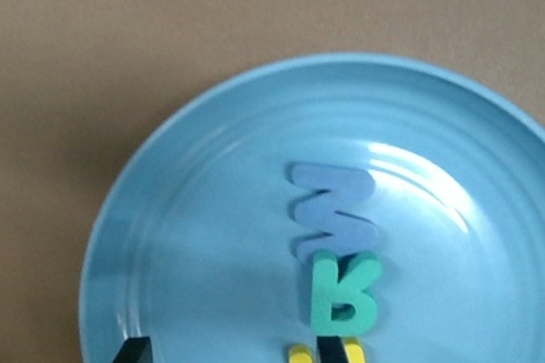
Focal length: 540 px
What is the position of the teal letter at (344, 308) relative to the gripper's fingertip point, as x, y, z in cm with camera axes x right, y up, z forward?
(4.0, 0.4, 4.6)

